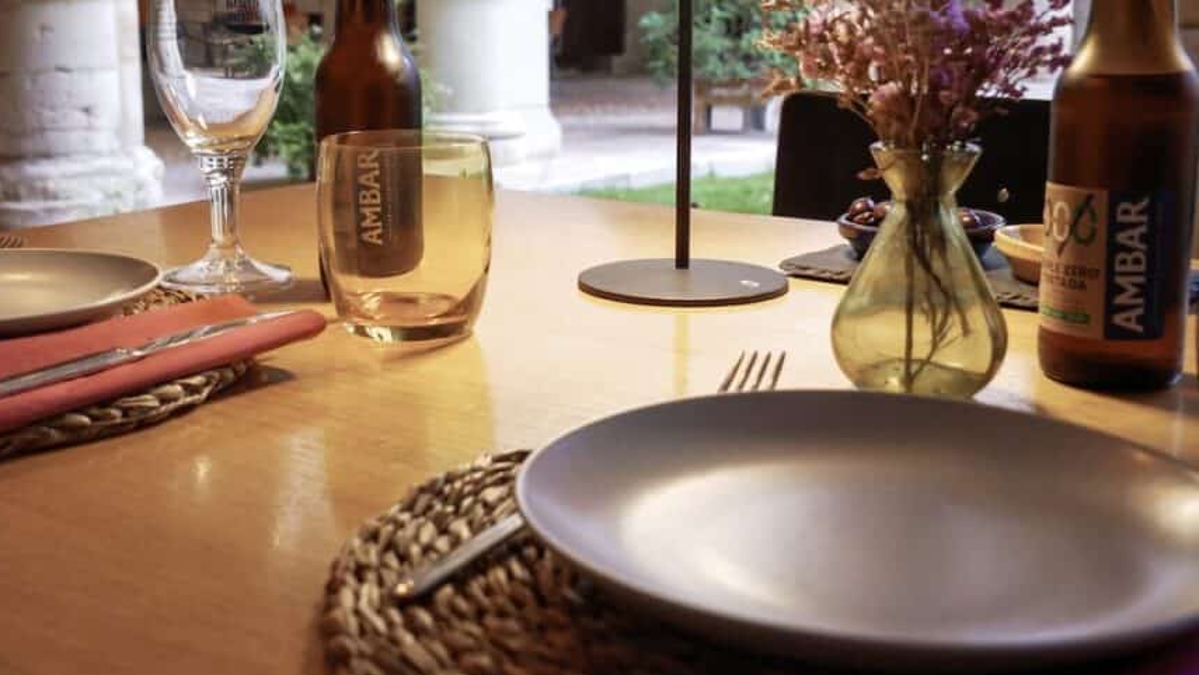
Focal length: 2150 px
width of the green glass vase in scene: 6.3 cm.
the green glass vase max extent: 10.9 cm.
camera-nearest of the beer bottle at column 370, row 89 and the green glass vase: The green glass vase.
